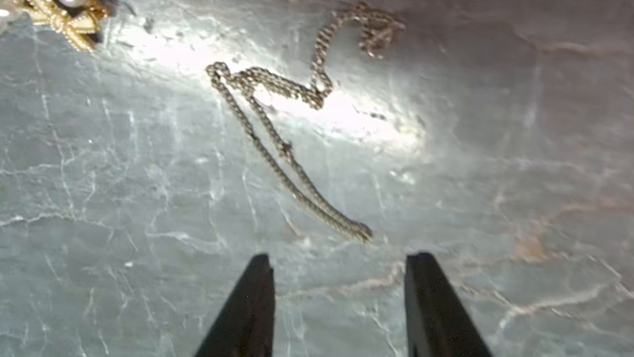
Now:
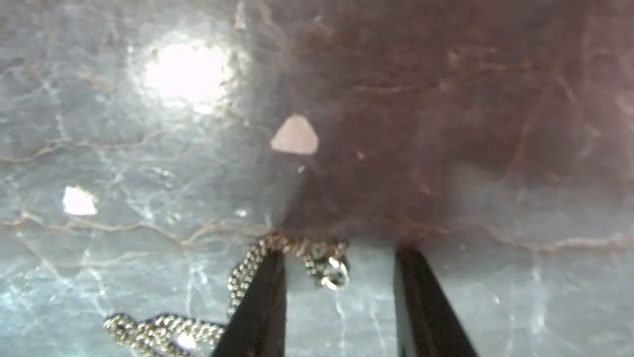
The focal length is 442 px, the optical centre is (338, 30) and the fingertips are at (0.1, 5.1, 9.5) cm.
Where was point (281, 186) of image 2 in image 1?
out of view
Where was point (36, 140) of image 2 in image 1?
out of view
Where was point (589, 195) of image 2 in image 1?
[583, 6]
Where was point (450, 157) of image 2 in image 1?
out of view
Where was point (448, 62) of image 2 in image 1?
out of view
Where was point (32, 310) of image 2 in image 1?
[149, 48]
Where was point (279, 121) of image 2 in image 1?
out of view
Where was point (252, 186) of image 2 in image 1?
out of view
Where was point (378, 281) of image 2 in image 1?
[425, 59]
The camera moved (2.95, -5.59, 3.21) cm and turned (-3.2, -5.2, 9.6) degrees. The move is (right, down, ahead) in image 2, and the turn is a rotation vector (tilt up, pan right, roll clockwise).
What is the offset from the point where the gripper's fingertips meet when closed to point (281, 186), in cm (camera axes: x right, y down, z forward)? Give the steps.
Same point in image 1: out of view, so can't triangulate
Estimated depth ≈ 8.8 cm
Right of the camera ≈ -1.1 cm
Down from the camera ≈ 2.9 cm
Offset = (right, down, depth) - fingertips = (-1.1, 2.9, 8.8) - (0.1, 5.1, 9.5) = (-1.2, -2.2, -0.7) cm
Would the fingertips close on that exact spot? no
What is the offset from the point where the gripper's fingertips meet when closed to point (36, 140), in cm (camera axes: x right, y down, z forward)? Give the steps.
Same point in image 1: out of view, so can't triangulate
Estimated depth ≈ 8.6 cm
Right of the camera = (x - centre x) × depth / focal length = (36 - 338) × 8.6 / 442 = -5.9 cm
Down from the camera = (y - centre y) × depth / focal length = (140 - 30) × 8.6 / 442 = 2.1 cm
Offset = (right, down, depth) - fingertips = (-5.9, 2.1, 8.6) - (0.1, 5.1, 9.5) = (-6.0, -3.0, -0.9) cm
Would the fingertips close on that exact spot? no
